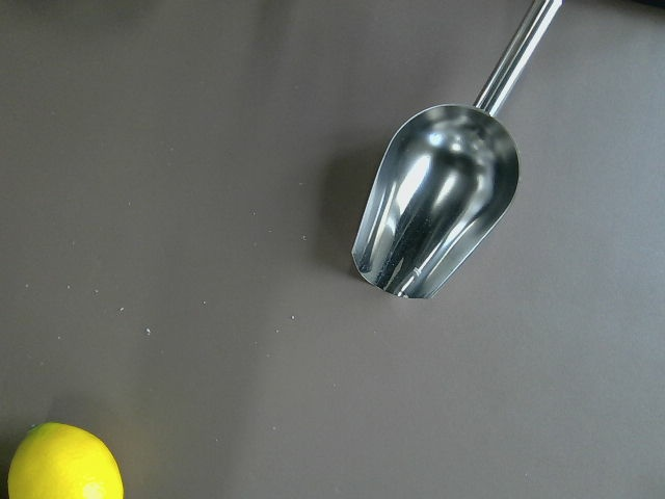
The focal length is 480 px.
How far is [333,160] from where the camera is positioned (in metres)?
0.382

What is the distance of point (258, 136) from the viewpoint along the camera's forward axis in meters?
0.382

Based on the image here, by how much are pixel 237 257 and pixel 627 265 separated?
30.8cm

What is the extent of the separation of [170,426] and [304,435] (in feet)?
0.344

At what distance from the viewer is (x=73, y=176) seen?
38.1 cm

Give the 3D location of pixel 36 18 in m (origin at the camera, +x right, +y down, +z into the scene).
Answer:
(-0.240, -0.185, 0.385)

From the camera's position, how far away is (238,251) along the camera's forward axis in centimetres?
37.9

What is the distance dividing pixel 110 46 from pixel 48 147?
3.73 inches

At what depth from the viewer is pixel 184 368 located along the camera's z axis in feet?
1.234

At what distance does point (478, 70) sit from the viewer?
15.14 inches

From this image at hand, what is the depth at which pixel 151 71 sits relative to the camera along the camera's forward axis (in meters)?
0.384

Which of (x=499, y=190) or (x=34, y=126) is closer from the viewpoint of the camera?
(x=499, y=190)

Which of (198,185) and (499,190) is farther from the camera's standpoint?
(198,185)

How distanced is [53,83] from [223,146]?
146mm

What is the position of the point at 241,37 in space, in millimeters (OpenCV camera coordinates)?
(-74, -168, 385)

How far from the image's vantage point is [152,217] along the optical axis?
38.0 centimetres

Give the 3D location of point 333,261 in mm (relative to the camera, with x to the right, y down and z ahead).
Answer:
(-1, 11, 379)

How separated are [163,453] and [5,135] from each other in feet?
0.923

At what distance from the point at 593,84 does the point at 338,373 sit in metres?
0.308

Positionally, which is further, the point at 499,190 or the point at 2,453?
the point at 2,453

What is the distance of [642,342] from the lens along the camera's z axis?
378mm
